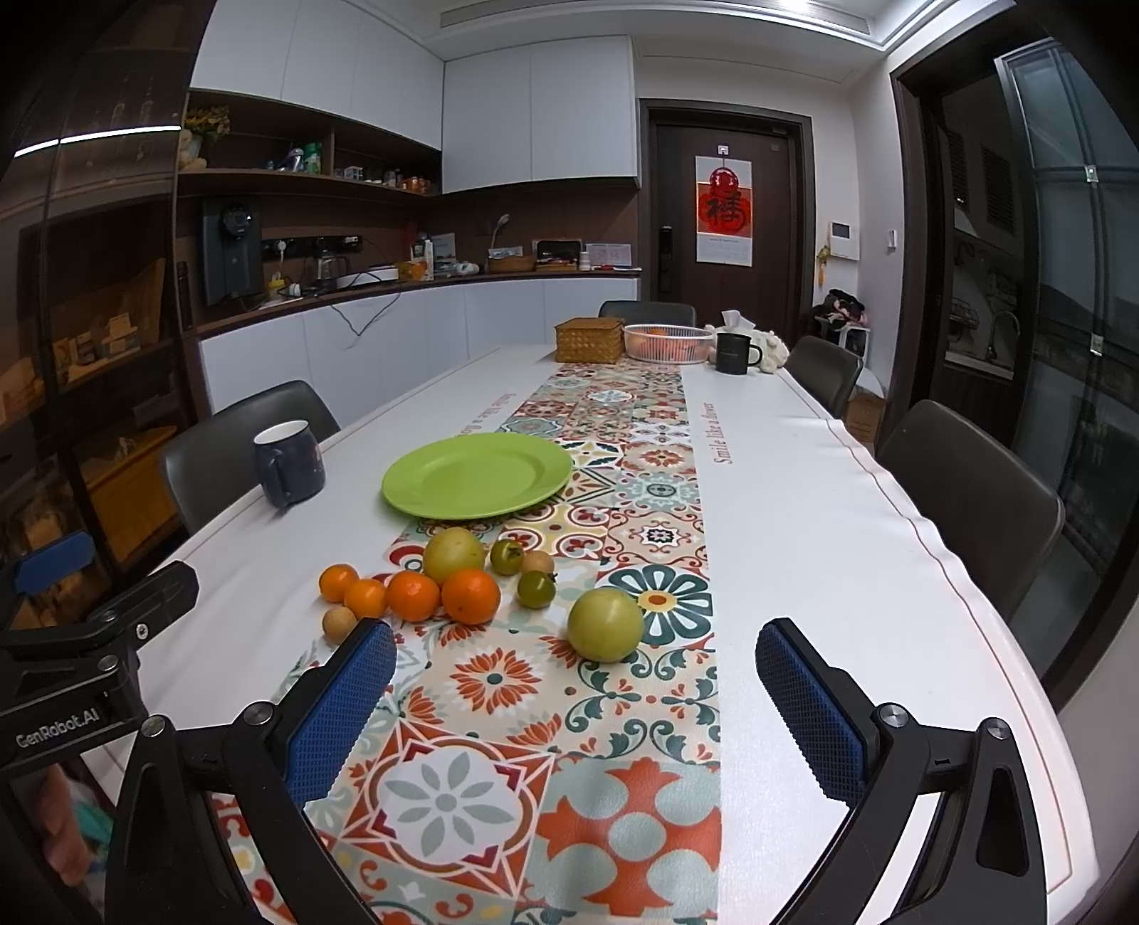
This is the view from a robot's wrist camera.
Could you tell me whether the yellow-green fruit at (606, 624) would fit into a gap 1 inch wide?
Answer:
no
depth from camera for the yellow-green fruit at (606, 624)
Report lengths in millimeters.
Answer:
Estimated at 258 millimeters.
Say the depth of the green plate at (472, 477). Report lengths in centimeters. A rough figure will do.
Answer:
Its depth is about 51 centimeters.
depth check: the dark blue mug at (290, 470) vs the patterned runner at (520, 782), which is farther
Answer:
Looks like the dark blue mug.
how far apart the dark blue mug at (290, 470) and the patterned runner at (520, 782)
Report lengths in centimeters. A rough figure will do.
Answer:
44 centimeters
